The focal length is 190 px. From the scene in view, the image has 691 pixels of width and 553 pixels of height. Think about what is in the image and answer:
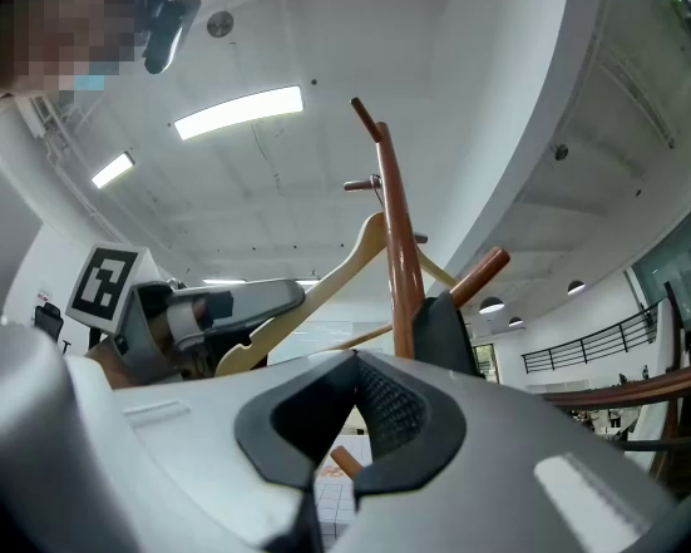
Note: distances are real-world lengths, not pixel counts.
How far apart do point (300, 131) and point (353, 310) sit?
361.6 centimetres

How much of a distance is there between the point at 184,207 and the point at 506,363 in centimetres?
946.6

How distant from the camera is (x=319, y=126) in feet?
6.056

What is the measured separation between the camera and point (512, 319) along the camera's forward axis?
446.0 cm

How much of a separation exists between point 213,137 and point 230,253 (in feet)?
9.685

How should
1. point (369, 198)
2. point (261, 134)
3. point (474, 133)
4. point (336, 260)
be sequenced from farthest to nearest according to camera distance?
1. point (336, 260)
2. point (369, 198)
3. point (261, 134)
4. point (474, 133)

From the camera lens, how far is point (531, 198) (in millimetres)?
2229

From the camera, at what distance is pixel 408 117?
1.623m

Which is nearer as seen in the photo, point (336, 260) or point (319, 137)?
point (319, 137)

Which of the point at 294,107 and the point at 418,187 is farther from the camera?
the point at 418,187

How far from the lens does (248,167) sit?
2.367 metres

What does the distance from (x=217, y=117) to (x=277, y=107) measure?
51.2 cm

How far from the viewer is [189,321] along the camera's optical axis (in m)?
0.112

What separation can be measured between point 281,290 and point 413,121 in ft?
8.033

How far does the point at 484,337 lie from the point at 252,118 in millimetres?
7161

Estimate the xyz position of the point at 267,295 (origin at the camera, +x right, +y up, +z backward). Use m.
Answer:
(-0.059, -0.015, -0.139)

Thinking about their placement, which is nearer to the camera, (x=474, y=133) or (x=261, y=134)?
(x=474, y=133)

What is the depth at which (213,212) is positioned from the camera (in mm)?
3104

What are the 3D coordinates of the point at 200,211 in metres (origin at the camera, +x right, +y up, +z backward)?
(-2.859, 1.208, -3.091)

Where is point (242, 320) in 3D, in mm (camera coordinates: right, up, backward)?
(-72, -32, -125)

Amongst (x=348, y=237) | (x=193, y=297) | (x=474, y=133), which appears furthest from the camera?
(x=348, y=237)

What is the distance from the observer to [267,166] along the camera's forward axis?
236.6cm

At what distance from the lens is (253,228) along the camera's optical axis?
3.545 metres
